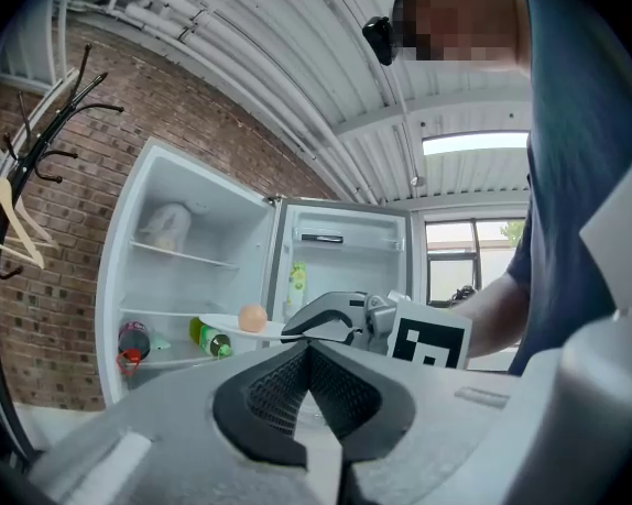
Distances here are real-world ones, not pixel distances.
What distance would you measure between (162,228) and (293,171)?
153.0 centimetres

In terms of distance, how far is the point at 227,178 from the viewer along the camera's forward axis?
1.580ft

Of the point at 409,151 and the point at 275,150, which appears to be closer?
the point at 275,150

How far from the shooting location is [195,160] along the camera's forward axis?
0.40m

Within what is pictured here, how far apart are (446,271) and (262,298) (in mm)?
3701

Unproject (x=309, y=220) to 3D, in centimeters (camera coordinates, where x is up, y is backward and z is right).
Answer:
(11.0, -56.6, -2.1)

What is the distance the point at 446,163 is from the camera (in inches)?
80.39

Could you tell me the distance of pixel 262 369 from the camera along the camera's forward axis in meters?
0.07

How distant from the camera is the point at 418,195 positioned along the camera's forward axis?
2980 millimetres

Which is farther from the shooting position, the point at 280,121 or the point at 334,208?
the point at 280,121

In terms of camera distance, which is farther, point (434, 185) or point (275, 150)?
point (434, 185)

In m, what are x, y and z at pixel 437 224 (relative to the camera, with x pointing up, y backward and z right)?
(0.626, -3.168, 2.658)

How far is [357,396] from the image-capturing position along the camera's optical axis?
58mm

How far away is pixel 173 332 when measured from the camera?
0.59 m

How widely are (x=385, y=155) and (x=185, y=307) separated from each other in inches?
110.47

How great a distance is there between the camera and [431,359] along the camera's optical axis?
10.4 cm

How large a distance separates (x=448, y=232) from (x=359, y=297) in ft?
13.23

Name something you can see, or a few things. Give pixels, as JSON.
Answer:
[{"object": "plate", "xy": [227, 328]}]
